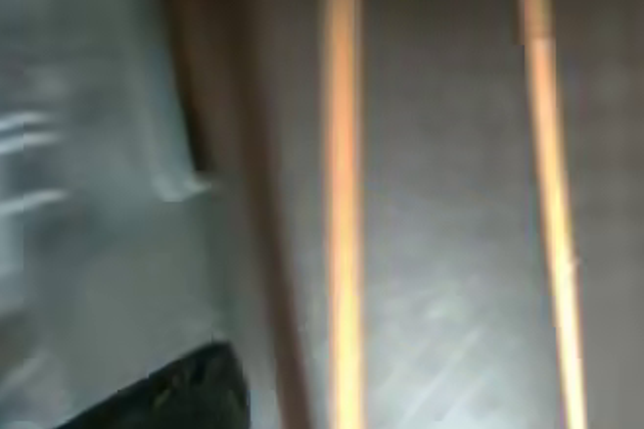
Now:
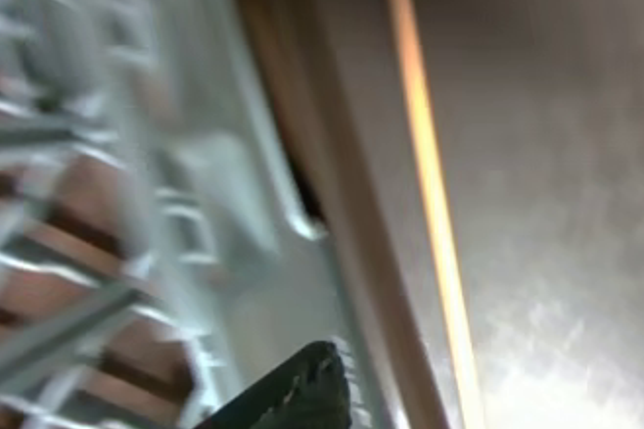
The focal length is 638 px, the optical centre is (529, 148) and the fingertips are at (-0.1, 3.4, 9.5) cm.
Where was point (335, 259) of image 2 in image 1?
[214, 225]
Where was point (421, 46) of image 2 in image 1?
out of view
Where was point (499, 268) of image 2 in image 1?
[400, 254]
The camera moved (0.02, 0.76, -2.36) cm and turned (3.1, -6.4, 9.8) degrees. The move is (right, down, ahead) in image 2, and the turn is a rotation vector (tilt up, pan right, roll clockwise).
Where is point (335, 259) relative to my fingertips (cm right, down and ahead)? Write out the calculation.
Match in image 1: (214, 225)
Lens distortion: small
Without the rotation = (214, 225) rotated by (-3.1, 6.4, -9.8) degrees = (315, 301)
Parallax in y = 301 - 259 = 42 px
Pixels from centre = 301 - 148 = 153 px
Depth = (focal length * move down - pixels from centre * move ahead) / parallax = (638 * 0.76 - 153 * (-2.36)) / 42 = (484.88 - (-361.08)) / 42 = 845.96 / 42 = 20.1 cm
Right of the camera = (x - centre x) * depth / focal length = (335 - 529) * 20.1 / 638 = -6.1 cm
Down from the camera = (y - centre y) * depth / focal length = (259 - 148) * 20.1 / 638 = 3.5 cm
From the fingertips = (right, down, depth) - fingertips = (-6.1, 3.5, 20.1) - (-0.1, 3.4, 9.5) = (-6.0, 0.1, 10.6) cm
If I closed now, would that point be between the fingertips? no
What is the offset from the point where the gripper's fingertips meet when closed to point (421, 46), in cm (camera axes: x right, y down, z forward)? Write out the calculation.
Match in image 1: out of view, so can't triangulate
Depth by eye: about 22.1 cm
Right of the camera = (x - centre x) * depth / focal length = (421 - 529) * 22.1 / 638 = -3.7 cm
Down from the camera = (y - centre y) * depth / focal length = (46 - 148) * 22.1 / 638 = -3.5 cm
From the fingertips = (right, down, depth) - fingertips = (-3.7, -3.5, 22.1) - (-0.1, 3.4, 9.5) = (-3.6, -6.9, 12.6) cm
If I closed now, would that point be between the fingertips? no
